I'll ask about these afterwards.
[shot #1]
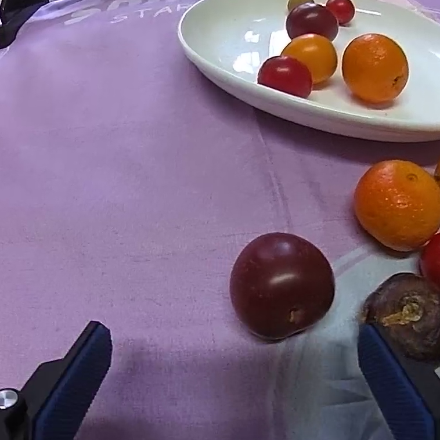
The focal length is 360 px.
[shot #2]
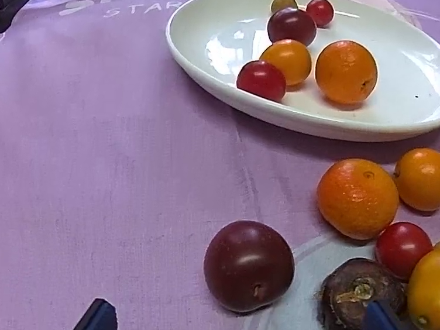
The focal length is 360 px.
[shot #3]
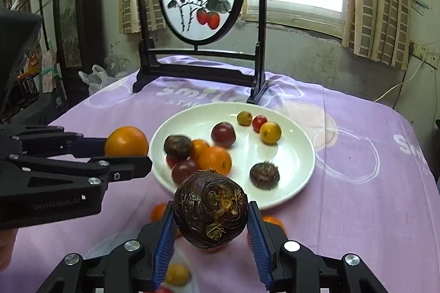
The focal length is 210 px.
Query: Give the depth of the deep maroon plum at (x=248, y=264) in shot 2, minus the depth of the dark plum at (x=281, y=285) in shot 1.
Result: 2.4 cm
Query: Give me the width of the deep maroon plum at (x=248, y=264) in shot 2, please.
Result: 3.8 cm
